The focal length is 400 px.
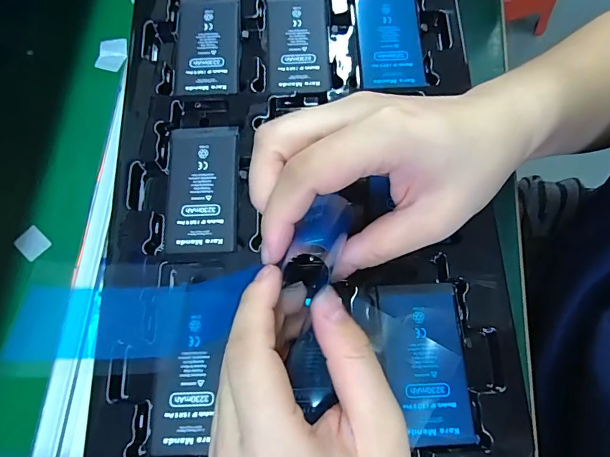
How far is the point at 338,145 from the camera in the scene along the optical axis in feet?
0.523

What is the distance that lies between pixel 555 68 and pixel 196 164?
220mm

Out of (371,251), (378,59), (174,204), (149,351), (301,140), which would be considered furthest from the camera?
(378,59)

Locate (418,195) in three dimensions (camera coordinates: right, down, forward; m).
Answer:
(0.051, -0.014, 0.181)

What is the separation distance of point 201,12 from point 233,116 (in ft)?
0.293

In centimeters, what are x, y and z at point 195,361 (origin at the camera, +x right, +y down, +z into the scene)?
(-6.0, 7.4, 21.7)

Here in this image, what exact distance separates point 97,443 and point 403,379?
16.2cm

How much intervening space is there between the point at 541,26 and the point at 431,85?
1226 mm

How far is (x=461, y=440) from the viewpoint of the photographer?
200 mm

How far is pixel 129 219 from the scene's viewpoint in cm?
24.2

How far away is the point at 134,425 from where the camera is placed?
20.3 cm

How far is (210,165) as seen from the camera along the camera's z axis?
0.259 m

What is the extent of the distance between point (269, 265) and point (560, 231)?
11.94 inches

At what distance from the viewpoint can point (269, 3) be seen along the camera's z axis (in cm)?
30.3

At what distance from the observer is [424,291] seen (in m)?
0.229

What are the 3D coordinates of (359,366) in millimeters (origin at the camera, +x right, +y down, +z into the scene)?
(21, 55, 155)

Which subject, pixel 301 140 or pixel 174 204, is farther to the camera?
pixel 174 204

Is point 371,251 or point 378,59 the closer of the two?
point 371,251

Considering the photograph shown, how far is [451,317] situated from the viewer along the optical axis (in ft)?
0.732

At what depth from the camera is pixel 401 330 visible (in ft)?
0.722

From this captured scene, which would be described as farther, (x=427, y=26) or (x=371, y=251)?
(x=427, y=26)

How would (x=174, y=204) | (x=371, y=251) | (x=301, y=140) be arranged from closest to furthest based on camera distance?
(x=301, y=140)
(x=371, y=251)
(x=174, y=204)

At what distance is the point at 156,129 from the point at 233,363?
17.8cm
